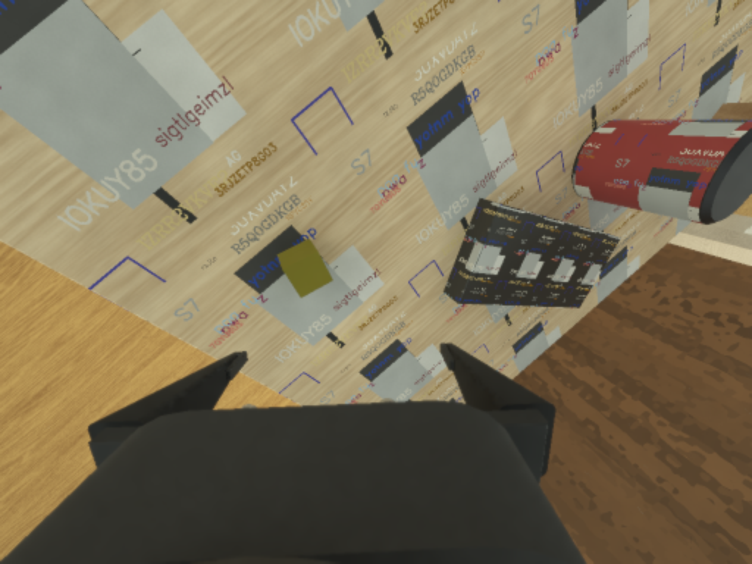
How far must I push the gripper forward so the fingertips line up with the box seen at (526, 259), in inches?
6.2in

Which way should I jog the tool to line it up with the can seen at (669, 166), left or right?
Right

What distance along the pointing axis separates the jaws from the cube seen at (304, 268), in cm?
6.9cm

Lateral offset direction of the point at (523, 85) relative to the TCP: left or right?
Right

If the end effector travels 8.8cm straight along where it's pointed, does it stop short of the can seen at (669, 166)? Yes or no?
Yes

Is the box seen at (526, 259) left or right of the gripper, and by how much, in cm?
Right: 16.7cm

